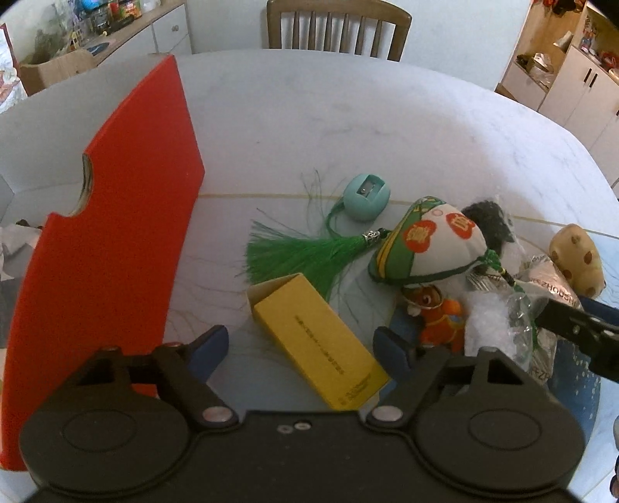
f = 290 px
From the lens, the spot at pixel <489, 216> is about 18.5 centimeters away.
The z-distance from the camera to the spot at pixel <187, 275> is 17.9 centimeters.
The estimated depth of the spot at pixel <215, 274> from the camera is 18.0 centimeters.
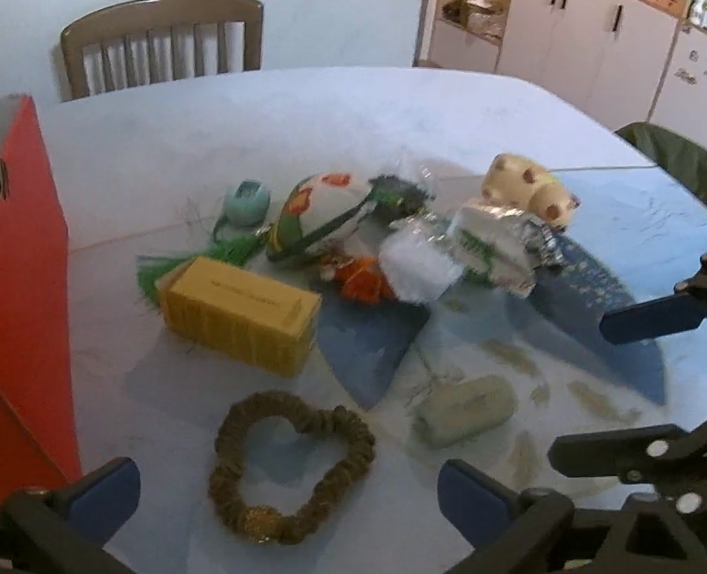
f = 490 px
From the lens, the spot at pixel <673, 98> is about 163.8 centimeters away.
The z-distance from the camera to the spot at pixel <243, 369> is 23.7 centimeters.
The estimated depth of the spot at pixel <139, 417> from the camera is 20.8 centimeters.
